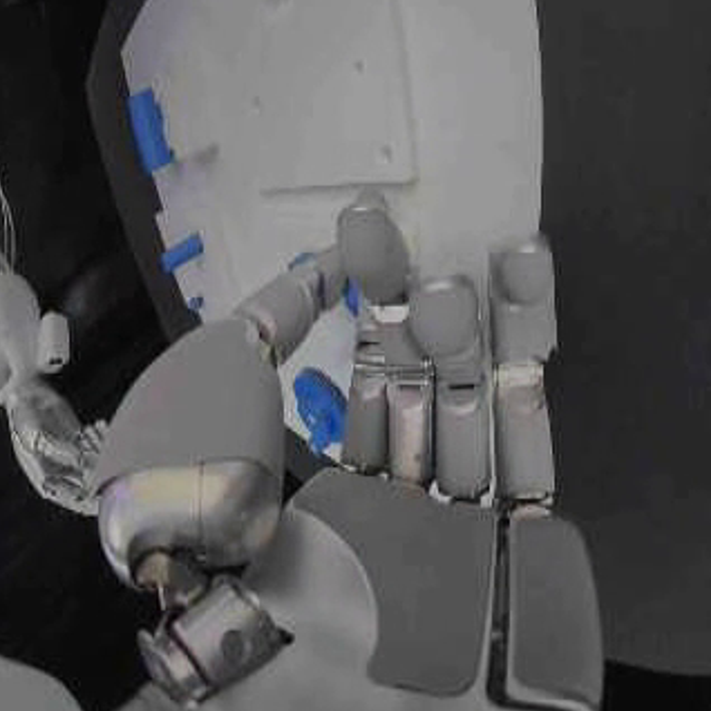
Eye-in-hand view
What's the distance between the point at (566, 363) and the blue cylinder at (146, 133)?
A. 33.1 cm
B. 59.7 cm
A

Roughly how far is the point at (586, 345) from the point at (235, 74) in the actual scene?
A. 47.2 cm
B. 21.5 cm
B

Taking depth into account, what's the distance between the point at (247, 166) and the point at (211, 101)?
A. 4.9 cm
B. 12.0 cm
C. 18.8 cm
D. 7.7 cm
A

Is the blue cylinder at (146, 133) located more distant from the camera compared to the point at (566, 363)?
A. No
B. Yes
B

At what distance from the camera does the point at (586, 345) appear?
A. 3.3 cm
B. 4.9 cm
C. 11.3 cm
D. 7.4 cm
C

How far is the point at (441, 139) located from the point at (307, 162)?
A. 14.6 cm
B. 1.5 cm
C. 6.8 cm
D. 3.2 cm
C

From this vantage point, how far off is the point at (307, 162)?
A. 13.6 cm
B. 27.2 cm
A

